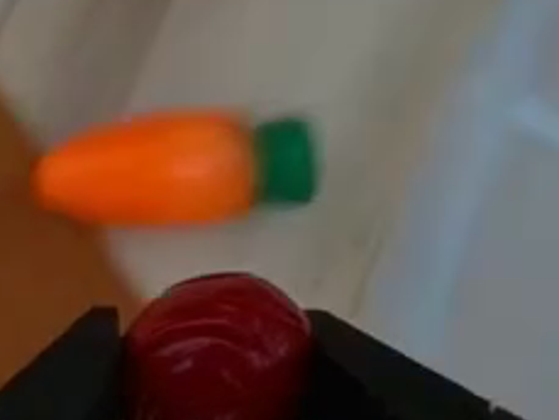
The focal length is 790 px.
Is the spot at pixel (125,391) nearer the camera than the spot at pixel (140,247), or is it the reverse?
the spot at pixel (125,391)
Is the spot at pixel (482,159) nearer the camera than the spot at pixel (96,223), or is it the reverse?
the spot at pixel (96,223)
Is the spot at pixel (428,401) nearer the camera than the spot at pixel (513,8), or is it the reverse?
the spot at pixel (428,401)
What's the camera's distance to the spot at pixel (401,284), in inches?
12.1 inches
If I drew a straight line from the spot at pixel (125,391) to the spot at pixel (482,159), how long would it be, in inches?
10.0 inches
